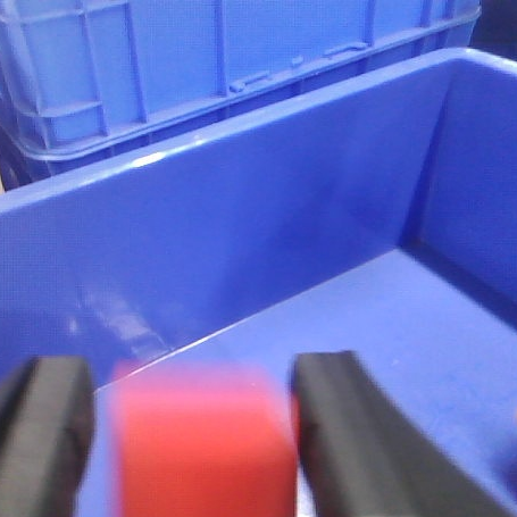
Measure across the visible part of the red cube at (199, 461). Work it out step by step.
True size ≈ 3.2 cm
Edges: (117, 461), (295, 461)
Apparent size = 295 - 117 = 178 px
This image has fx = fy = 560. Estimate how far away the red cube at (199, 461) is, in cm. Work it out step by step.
Depth = focal length · true size / apparent size = 560 · 3.2 / 178 = 10.1 cm
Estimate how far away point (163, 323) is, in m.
0.420
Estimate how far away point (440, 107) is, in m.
0.444
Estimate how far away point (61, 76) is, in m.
0.356
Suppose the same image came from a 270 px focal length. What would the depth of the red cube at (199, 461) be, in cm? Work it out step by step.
Depth = focal length · true size / apparent size = 270 · 3.2 / 178 = 4.9 cm
